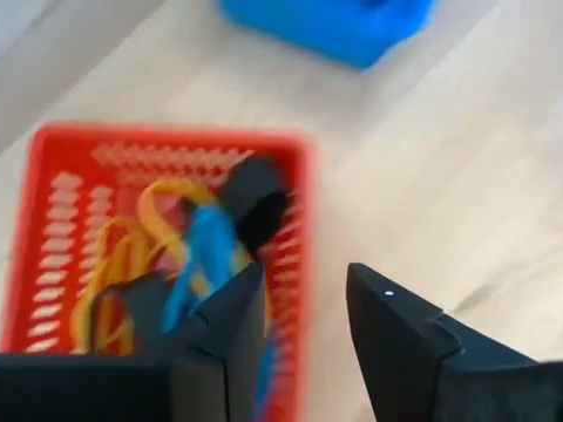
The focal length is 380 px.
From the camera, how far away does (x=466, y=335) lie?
6.6 centimetres

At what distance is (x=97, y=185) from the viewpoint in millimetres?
184

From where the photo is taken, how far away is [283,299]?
0.516 ft

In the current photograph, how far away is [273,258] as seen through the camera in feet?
0.562

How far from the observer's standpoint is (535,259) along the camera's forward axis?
7.74 inches

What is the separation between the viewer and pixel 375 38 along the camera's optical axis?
16.7 centimetres

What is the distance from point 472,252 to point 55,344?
20.3cm

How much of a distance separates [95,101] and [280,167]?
0.422ft

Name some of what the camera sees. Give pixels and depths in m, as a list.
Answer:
- red basket [55,235]: 0.159 m

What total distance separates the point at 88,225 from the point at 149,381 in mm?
166

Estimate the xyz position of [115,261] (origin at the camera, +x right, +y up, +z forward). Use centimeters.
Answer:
(-8.4, -2.6, 18.9)

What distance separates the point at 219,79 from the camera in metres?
0.214

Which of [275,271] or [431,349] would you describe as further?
[275,271]

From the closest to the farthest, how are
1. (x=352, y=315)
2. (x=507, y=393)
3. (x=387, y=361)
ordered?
(x=507, y=393) → (x=387, y=361) → (x=352, y=315)

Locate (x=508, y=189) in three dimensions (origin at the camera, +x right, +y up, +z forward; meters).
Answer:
(0.119, 0.011, 0.202)

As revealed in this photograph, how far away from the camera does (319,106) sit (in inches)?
8.31

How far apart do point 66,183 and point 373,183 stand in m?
0.149

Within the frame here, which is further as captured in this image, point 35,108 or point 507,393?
point 35,108
